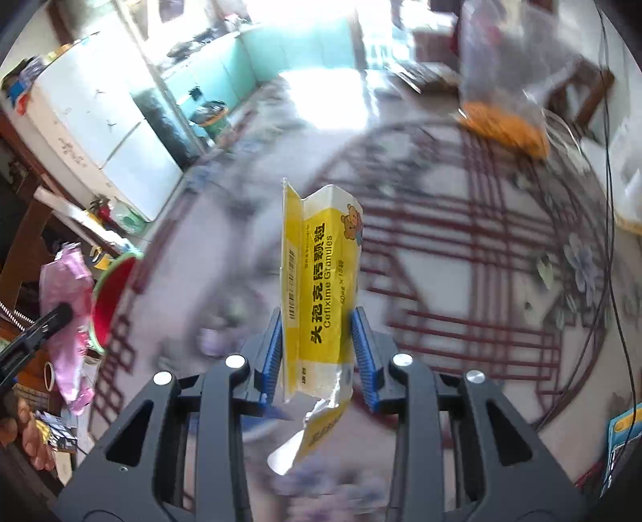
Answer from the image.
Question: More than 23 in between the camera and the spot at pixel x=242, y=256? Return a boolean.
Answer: False

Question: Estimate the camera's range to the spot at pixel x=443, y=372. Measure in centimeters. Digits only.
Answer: 17.3

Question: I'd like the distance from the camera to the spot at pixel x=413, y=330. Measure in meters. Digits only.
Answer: 0.197

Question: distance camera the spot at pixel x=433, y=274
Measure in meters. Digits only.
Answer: 0.218

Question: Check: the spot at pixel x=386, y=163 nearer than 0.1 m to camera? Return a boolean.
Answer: False

